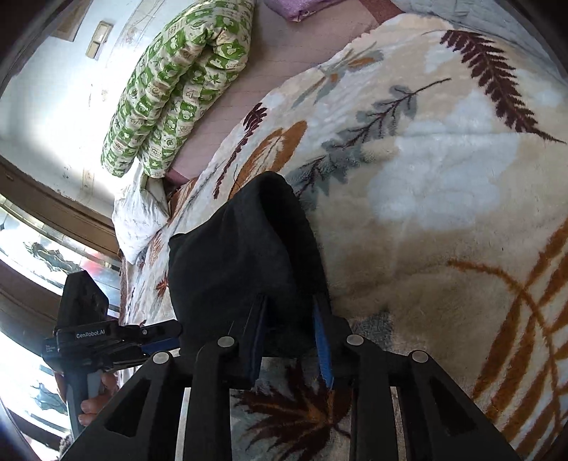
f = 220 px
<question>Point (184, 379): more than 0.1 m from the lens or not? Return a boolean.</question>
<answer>false</answer>
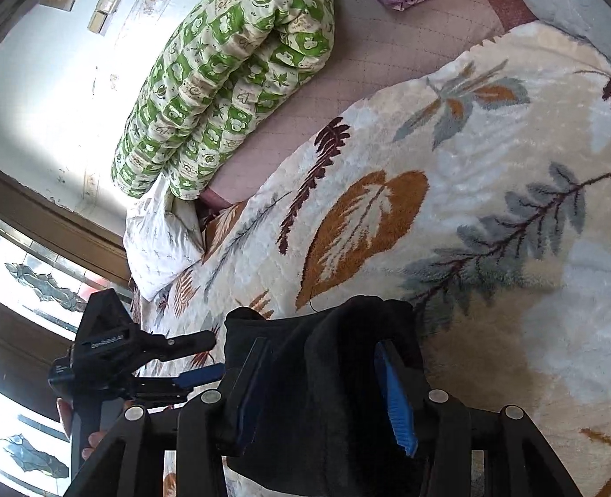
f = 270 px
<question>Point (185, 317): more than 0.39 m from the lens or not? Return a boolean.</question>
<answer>true</answer>
